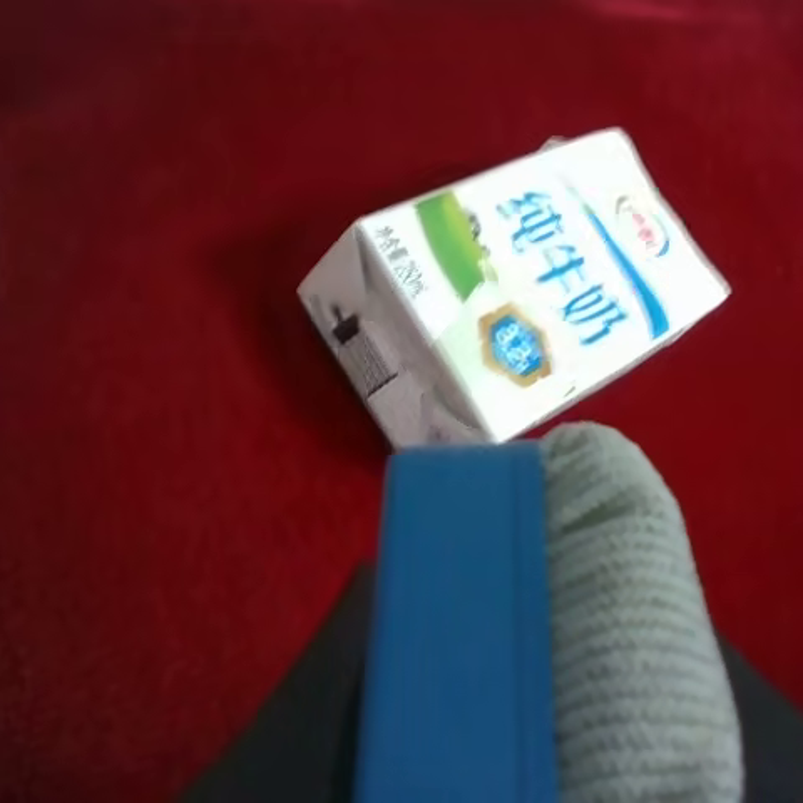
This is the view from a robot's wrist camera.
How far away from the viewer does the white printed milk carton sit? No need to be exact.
25 centimetres

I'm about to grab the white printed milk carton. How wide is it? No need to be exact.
6 centimetres

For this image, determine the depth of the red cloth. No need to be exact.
24 centimetres

